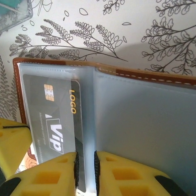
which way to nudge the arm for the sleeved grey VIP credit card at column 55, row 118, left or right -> Left.
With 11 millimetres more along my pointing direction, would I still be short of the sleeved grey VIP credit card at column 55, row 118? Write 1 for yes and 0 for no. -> 1
